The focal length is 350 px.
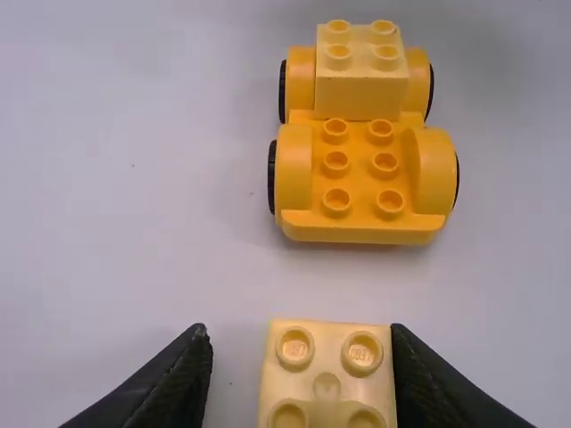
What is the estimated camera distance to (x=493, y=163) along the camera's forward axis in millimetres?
147

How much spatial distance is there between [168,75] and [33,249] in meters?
0.109

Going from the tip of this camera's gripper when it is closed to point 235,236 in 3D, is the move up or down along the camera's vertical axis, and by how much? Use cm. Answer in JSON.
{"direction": "up", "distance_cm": 2.7}

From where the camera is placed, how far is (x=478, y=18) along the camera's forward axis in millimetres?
213

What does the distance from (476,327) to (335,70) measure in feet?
0.317

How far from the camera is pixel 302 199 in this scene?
10.9 cm

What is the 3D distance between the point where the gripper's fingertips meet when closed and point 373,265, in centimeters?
4.3

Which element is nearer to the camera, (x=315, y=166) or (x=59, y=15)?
(x=315, y=166)

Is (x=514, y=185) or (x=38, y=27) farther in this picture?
(x=38, y=27)

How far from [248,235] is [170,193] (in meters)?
0.039

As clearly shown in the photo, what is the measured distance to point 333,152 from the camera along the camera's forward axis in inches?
4.64

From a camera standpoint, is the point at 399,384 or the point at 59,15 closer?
the point at 399,384

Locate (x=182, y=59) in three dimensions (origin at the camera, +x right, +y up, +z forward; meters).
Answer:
(-0.062, 0.088, 0.193)

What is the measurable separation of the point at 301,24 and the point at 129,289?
0.593ft

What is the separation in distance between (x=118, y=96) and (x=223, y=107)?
0.184 feet

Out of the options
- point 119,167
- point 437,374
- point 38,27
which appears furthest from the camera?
point 38,27

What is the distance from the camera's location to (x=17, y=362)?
10.6cm

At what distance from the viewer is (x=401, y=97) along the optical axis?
12.3 cm

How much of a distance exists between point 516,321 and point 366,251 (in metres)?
0.052

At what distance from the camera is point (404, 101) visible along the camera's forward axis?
131 mm

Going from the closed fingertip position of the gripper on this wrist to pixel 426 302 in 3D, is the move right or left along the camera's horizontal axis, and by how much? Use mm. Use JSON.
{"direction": "right", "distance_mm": 43}

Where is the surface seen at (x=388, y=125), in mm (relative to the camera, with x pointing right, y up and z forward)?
(34, 33, 125)

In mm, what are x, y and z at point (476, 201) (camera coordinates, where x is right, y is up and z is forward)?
(72, 6, 137)

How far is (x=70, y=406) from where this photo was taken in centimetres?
9.9

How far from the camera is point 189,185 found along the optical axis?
0.471 feet

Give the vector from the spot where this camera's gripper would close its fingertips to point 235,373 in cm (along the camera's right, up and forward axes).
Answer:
(-1.8, -1.2, 0.9)

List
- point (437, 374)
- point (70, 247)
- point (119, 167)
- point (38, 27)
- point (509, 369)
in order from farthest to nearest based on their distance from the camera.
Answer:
point (38, 27) > point (119, 167) > point (70, 247) > point (509, 369) > point (437, 374)
